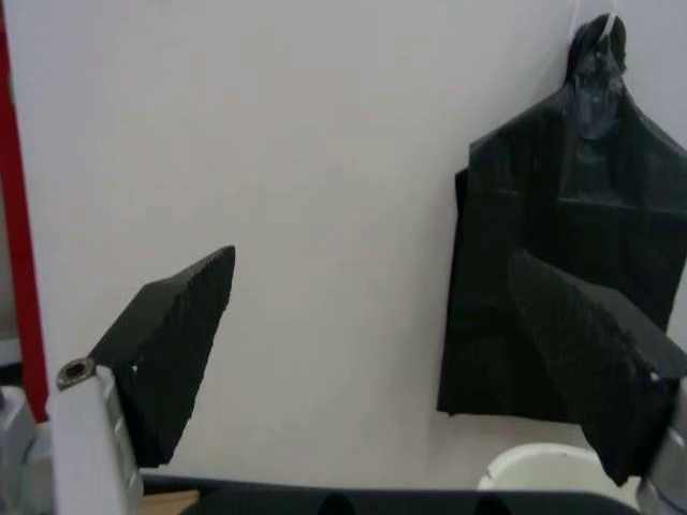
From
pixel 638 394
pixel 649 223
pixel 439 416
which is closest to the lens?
pixel 638 394

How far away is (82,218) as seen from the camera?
48.1 cm

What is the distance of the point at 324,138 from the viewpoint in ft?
1.538

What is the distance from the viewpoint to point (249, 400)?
54.1 cm

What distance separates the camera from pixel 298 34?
44.4 cm

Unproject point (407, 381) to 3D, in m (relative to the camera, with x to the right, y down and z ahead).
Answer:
(0.101, 0.140, 0.540)

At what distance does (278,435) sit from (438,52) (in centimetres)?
48.3

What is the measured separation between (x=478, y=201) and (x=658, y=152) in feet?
0.748

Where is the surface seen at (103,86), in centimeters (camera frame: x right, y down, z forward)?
(-31.2, -17.2, 44.7)

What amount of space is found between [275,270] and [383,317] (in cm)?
16.8

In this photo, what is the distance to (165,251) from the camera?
0.493 m

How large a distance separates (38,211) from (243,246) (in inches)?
11.30

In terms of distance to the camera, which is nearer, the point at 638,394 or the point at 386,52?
the point at 638,394

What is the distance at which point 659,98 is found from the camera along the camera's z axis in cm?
46.8

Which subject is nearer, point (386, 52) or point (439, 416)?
point (386, 52)

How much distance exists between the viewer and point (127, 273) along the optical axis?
0.498 metres

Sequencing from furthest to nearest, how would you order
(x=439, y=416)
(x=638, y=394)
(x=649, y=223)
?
(x=439, y=416), (x=649, y=223), (x=638, y=394)

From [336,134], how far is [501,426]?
43.2 cm

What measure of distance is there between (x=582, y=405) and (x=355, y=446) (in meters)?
0.512

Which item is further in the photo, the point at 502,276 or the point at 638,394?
the point at 502,276

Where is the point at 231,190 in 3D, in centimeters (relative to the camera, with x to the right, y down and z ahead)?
(-15.3, -7.4, 47.9)

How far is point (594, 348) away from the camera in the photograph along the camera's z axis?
0.273 feet

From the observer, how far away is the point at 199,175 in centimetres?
47.4
